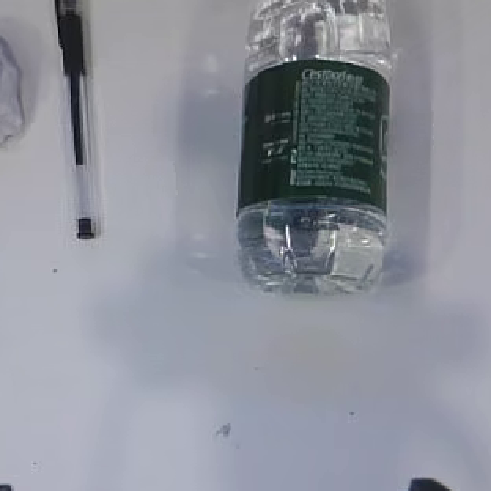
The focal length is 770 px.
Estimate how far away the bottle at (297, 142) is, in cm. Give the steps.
Physical size ≈ 5.7 cm
Edge pixels: (241, 140), (387, 146)
Size in the image = √((387 - 241)² + (146 - 140)²) = 146 px
Distance = focal length × physical size / size in the image = 770 × 5.7 / 146 = 30.1 cm
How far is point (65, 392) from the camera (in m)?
0.367
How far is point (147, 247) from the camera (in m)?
0.365
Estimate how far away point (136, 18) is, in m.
0.380
